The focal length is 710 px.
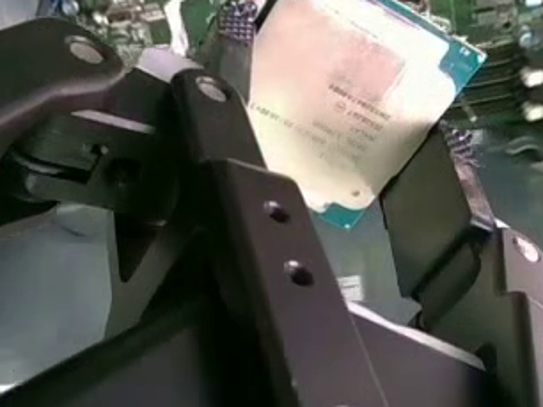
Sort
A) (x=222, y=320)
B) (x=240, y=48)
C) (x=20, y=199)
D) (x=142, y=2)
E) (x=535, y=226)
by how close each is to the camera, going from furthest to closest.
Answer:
(x=142, y=2), (x=535, y=226), (x=240, y=48), (x=20, y=199), (x=222, y=320)

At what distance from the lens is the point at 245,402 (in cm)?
7.1

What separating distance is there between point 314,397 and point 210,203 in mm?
31

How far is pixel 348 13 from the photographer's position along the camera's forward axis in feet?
0.439

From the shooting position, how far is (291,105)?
5.70 inches

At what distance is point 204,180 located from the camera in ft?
0.299

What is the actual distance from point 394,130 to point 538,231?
189mm

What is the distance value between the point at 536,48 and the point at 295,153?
25.1cm

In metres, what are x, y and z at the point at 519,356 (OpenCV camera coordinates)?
(0.031, 0.019, 0.090)

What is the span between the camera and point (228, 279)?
80 mm

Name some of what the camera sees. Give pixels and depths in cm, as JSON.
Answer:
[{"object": "cpu", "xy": [350, 95], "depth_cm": 14.3}]

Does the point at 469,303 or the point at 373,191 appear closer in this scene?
the point at 469,303

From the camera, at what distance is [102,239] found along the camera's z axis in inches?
15.03

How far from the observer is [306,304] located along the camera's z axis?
0.076 m

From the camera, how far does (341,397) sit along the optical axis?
0.067m

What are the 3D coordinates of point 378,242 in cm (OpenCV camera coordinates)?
(5.0, 1.8, 32.9)

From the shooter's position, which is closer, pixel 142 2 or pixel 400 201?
pixel 400 201

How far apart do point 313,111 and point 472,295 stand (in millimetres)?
52
